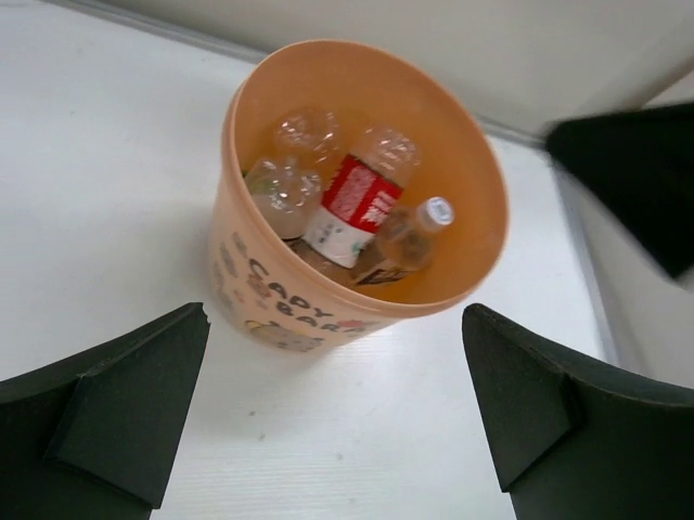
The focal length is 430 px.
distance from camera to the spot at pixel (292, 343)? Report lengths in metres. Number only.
0.410
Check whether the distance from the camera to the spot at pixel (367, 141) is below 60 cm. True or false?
True.
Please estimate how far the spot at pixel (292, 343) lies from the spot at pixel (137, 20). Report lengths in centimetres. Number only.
51.3
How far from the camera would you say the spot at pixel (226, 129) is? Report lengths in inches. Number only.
11.1
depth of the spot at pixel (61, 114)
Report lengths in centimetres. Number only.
48.1
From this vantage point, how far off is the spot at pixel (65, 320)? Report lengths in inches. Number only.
16.0
